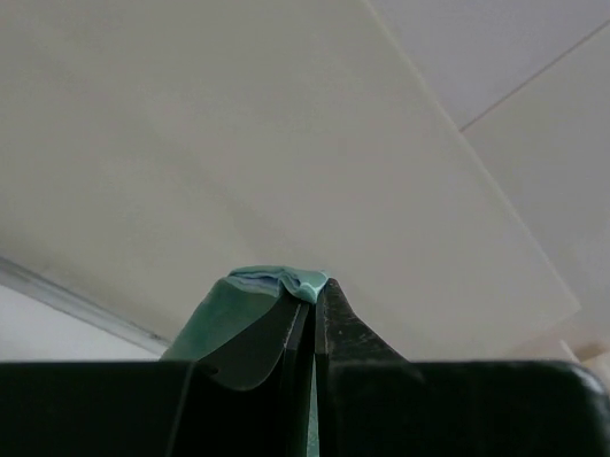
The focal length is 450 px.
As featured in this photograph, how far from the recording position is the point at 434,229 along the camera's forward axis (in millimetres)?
685

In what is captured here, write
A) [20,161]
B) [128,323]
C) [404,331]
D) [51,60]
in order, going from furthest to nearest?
[404,331] → [128,323] → [20,161] → [51,60]

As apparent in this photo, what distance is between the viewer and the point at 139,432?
0.103ft

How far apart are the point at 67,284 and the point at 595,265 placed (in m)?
0.911

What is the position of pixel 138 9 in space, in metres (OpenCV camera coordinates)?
(-0.166, -0.219, 0.460)

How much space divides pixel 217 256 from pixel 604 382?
0.745 m

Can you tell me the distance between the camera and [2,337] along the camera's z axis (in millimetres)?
558

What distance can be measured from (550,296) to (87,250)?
2.618ft

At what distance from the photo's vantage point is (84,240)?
0.620 m

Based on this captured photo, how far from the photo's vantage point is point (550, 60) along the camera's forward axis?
1.902ft

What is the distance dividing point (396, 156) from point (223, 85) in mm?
240

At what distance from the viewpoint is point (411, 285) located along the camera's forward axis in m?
0.753

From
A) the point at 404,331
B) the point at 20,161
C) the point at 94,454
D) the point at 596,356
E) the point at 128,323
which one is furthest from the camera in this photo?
the point at 596,356

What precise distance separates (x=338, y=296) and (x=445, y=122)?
51.3 centimetres

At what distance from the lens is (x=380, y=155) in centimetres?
59.5

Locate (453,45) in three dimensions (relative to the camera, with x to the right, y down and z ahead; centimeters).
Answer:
(18.6, -23.0, 55.5)

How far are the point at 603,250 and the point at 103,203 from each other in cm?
84.3

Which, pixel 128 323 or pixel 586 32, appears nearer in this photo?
pixel 586 32

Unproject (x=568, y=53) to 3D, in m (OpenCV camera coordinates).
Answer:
(0.347, -0.231, 0.572)

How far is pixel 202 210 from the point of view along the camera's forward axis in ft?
2.009

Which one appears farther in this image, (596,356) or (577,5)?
(596,356)

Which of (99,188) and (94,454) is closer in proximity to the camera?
(94,454)

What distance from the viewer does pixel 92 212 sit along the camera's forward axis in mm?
595
